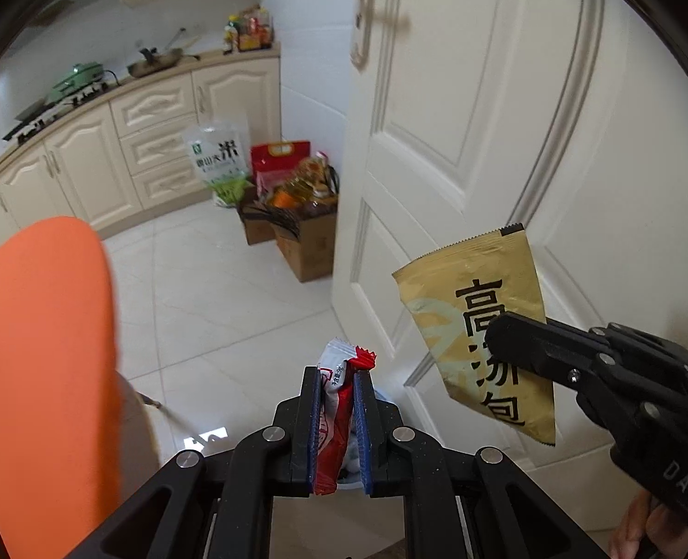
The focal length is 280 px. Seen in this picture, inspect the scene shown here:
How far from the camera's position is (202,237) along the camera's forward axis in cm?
132.5

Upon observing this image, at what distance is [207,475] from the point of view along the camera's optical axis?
0.190 ft

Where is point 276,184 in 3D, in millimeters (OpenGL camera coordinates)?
(-278, 398, -1160)

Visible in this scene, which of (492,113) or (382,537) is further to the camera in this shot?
(382,537)

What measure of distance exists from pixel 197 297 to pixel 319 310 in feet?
1.668

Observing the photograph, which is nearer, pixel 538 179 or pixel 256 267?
pixel 538 179

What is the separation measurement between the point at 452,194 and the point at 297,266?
864mm

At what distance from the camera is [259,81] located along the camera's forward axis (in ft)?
3.762

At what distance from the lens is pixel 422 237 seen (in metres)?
0.466

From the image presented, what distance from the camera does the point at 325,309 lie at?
3.647ft

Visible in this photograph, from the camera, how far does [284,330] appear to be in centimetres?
103.6

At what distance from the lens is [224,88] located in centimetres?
110.4

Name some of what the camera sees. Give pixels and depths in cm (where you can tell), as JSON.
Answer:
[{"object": "white door", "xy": [496, 145], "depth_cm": 27.8}, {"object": "blue bin", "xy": [353, 452]}, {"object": "red-and-white wrapper", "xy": [334, 415], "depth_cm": 10.8}]

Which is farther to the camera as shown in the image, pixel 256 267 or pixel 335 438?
pixel 256 267

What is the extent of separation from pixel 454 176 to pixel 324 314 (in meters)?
0.815

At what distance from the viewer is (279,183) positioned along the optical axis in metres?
1.166

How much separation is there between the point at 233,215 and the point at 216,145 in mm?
390

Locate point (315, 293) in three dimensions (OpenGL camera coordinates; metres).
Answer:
(-0.112, -0.056, -1.158)
